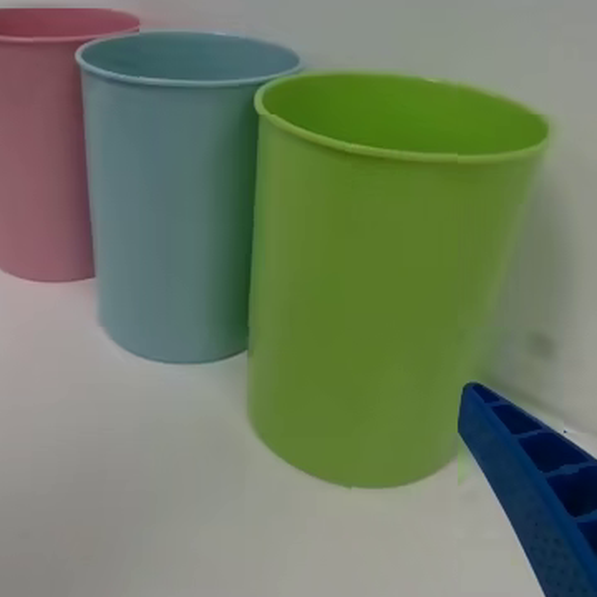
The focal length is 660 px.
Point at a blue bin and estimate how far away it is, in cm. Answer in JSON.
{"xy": [169, 145], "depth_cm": 42.0}
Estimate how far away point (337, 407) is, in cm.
38.4
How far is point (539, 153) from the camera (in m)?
0.322
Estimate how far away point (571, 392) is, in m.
0.456
